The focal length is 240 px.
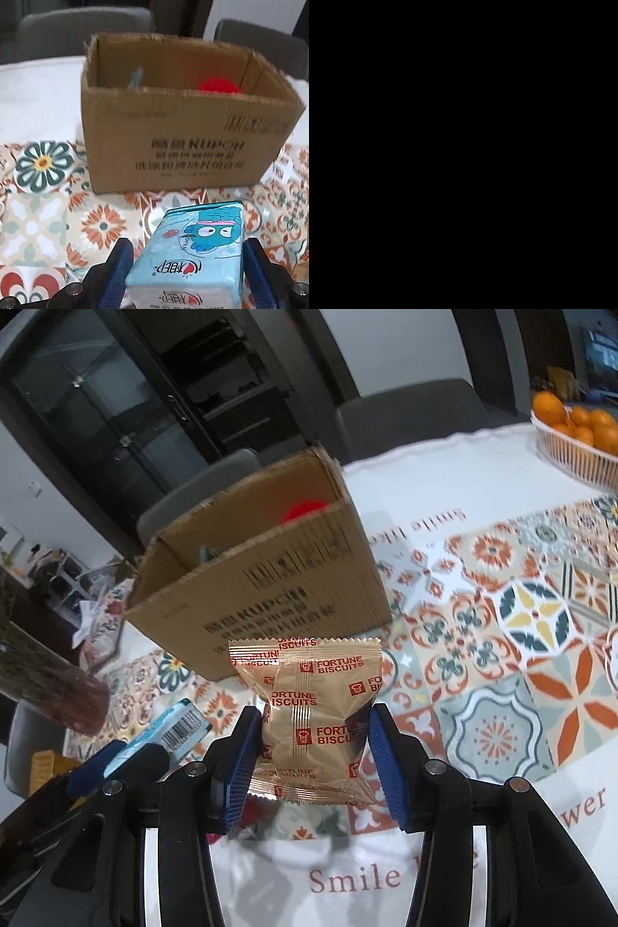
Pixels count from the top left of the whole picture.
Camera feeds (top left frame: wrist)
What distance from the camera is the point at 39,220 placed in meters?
0.27

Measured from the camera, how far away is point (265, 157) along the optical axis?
0.28m

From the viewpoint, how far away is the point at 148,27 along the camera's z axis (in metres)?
0.54

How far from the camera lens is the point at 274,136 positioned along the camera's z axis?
247 mm

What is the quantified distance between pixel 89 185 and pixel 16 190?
0.346ft

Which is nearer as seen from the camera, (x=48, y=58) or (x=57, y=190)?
(x=57, y=190)

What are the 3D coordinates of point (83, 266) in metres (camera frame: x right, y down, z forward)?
(-0.082, 0.119, 0.235)

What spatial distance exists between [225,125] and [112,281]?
186 mm

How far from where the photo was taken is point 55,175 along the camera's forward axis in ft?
1.02

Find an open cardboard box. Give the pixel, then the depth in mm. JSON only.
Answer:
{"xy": [186, 119], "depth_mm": 219}

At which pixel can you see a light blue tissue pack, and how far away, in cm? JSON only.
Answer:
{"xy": [190, 260], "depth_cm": 9.2}

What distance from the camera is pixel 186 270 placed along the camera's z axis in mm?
87

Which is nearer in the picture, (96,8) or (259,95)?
(259,95)

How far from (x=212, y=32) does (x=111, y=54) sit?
1.22m

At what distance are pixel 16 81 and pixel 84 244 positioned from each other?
0.41m

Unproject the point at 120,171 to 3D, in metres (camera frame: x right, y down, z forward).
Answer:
(-0.038, 0.019, 0.266)

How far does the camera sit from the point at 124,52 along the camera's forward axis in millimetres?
302

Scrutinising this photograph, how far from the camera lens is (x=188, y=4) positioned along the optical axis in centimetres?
133.1

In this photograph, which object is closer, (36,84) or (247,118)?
(247,118)
